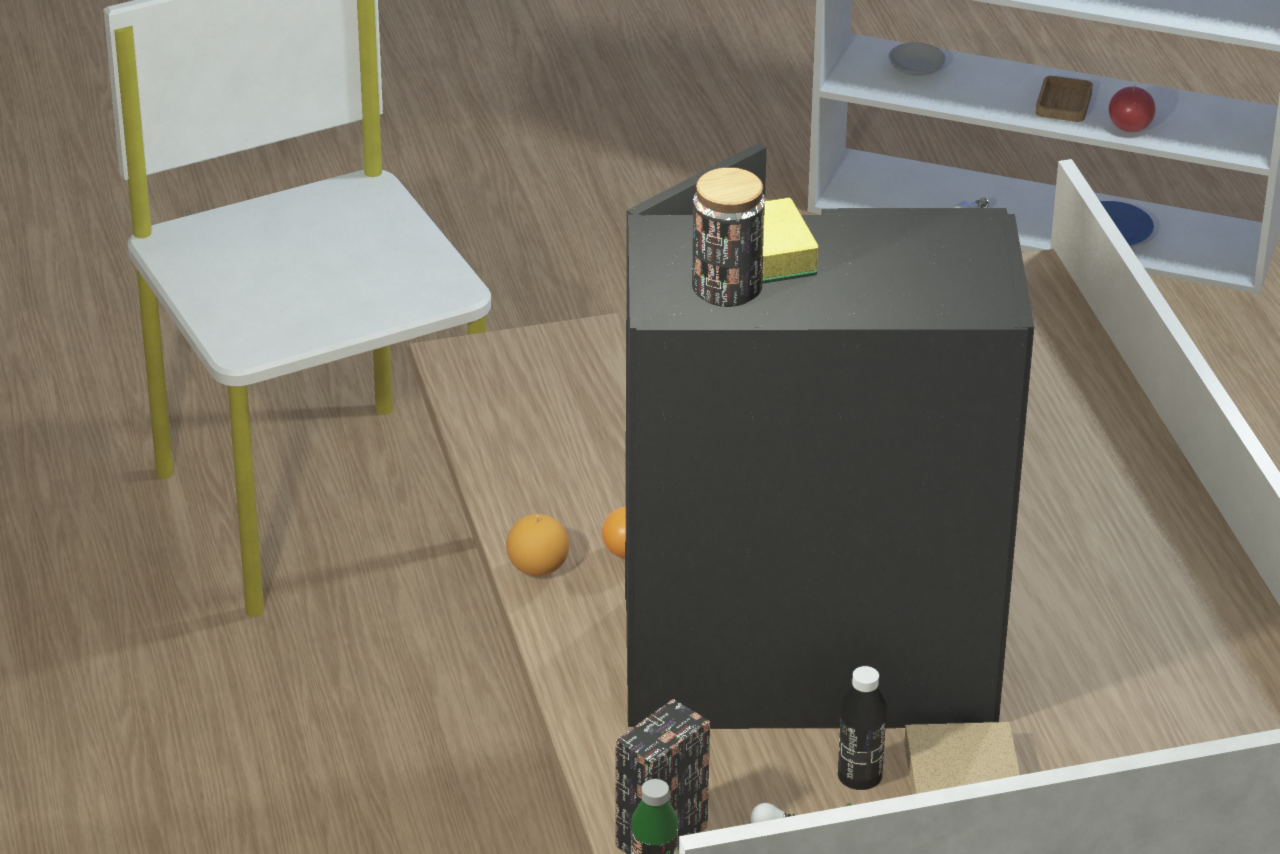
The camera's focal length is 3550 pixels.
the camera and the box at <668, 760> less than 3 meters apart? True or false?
False
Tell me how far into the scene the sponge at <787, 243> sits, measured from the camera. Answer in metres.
Depth: 3.99 meters.
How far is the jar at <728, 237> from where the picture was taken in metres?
Maybe 3.89 meters.
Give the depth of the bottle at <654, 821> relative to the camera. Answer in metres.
Depth: 3.97 meters.
